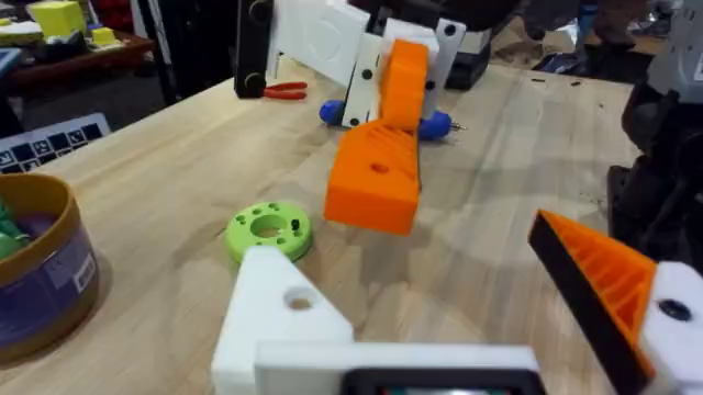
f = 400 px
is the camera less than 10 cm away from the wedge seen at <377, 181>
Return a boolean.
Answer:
False
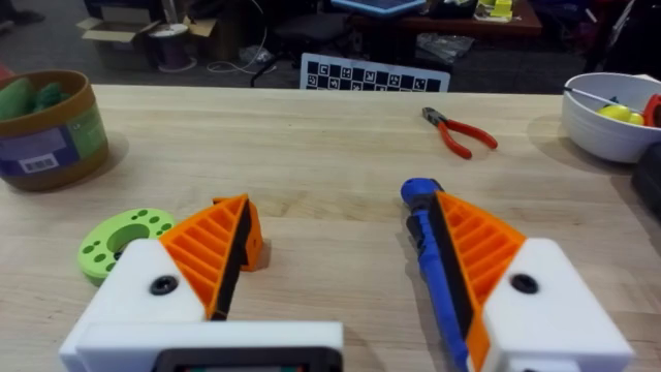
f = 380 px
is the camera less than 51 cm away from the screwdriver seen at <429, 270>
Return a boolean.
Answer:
True
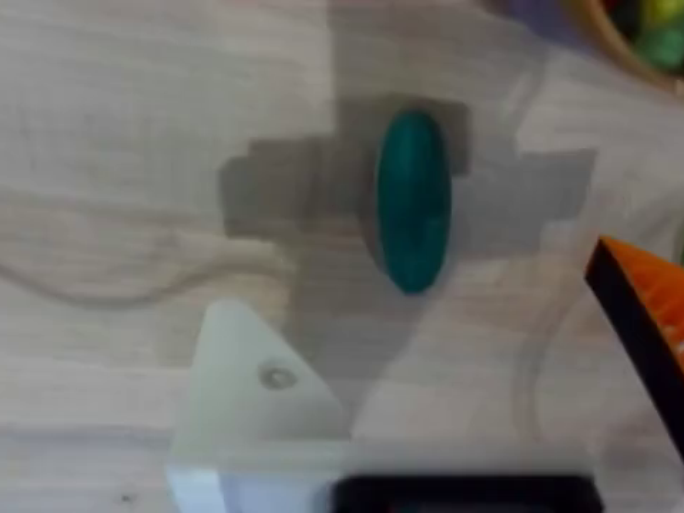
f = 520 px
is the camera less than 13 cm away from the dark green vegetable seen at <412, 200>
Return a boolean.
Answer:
False
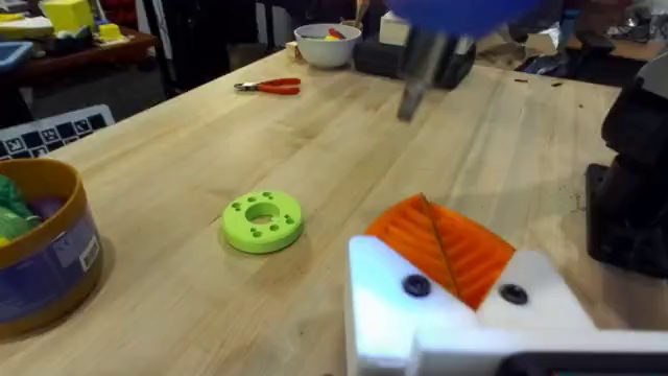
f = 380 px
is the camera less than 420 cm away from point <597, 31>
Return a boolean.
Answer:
True
